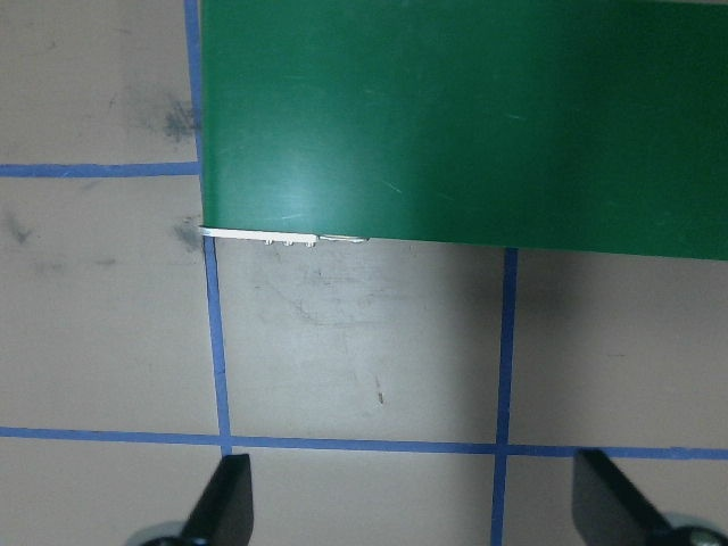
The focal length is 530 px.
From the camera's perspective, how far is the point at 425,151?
1.094 ft

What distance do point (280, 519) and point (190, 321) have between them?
0.200 metres

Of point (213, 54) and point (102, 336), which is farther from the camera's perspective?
point (102, 336)

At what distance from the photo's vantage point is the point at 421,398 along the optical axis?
0.445 m

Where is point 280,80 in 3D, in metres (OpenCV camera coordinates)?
(-0.056, -0.121, 0.331)

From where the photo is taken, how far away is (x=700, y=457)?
0.438m

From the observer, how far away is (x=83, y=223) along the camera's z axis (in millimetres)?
434

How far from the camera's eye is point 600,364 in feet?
1.401

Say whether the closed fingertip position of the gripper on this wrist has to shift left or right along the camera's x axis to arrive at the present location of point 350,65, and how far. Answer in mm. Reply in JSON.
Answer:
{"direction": "left", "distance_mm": 23}

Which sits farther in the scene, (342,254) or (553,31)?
(342,254)

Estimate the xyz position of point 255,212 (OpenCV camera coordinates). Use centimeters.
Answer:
(-7.5, -4.0, 34.8)

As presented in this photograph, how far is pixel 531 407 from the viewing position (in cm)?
43.9

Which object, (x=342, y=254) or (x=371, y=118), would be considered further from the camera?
(x=342, y=254)

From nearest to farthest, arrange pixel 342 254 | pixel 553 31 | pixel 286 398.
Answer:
pixel 553 31
pixel 342 254
pixel 286 398

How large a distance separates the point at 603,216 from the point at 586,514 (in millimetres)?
239

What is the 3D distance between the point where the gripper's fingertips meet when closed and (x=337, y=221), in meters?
0.209

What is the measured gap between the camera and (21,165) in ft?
1.402

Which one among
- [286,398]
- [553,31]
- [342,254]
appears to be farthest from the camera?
[286,398]

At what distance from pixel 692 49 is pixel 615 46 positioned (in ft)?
0.152

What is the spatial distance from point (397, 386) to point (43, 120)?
35.8cm

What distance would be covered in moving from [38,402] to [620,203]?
1.658 feet

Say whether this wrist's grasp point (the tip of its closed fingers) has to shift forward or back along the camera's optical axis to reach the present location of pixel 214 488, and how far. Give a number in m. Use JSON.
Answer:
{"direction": "back", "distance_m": 0.036}

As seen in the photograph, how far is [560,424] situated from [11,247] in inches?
19.12

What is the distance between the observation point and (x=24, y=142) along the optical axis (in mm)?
423

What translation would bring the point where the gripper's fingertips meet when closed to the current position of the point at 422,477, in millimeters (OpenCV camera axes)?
(35, 121, 300)

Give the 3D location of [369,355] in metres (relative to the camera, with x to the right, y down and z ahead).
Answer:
(0.000, 0.070, 0.440)

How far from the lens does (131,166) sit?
421 mm
